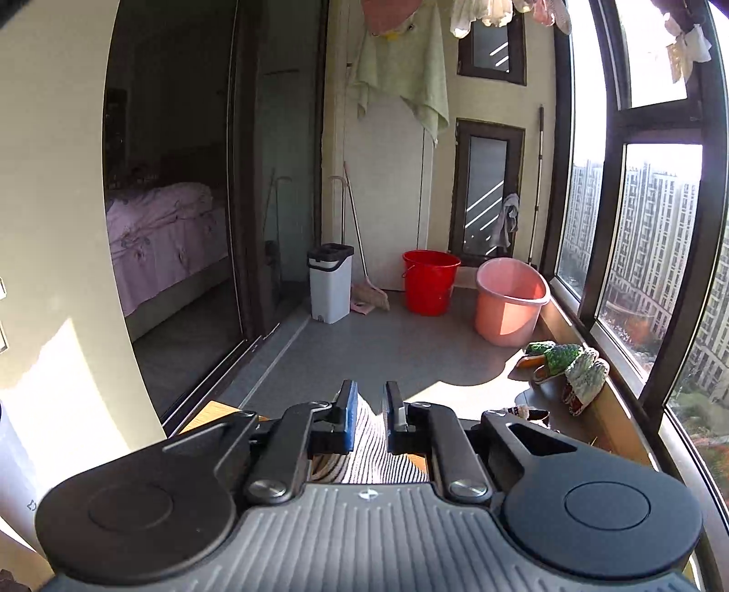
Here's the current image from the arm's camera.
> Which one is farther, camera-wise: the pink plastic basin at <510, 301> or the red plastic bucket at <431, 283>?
The red plastic bucket sits farther back.
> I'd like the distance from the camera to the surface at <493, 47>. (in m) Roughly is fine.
I'd say 1.56 metres.
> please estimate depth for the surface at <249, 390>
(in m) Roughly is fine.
About 1.27 metres.
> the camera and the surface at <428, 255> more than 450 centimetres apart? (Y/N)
N.
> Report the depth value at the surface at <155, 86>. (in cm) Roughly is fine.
About 109 centimetres.
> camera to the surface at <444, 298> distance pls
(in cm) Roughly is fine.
Looks like 194 centimetres.
